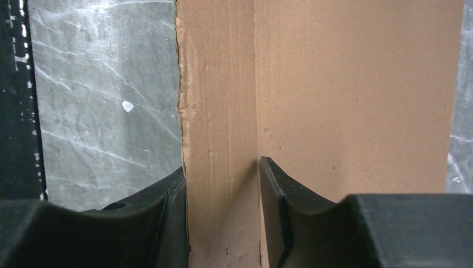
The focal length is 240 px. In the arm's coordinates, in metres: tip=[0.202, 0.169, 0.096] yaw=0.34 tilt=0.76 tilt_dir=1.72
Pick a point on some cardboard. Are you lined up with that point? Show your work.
Cardboard: at (317, 78)
Going straight down, the gripper lands at: (231, 163)
Offset right in the picture: about 0.060 m
Offset up in the picture: about 0.053 m
Picture right, in the arm's axes = (cos(yaw), sin(yaw)) = (cos(0.34), sin(0.34)) = (0.943, 0.333)
Picture up, in the arm's axes = (-sin(yaw), cos(yaw)) = (-0.333, 0.943)
Move = offset right * picture right + offset up * picture up = 0.060 * (0.943, 0.333) + 0.053 * (-0.333, 0.943) = (0.039, 0.070) m
New position = tip + move = (0.202, 0.169) + (0.039, 0.070) = (0.241, 0.239) m
Distance to move = sqrt(0.039^2 + 0.070^2) = 0.080 m
Lined up (within 0.02 m)? 0.080 >= 0.02, so no
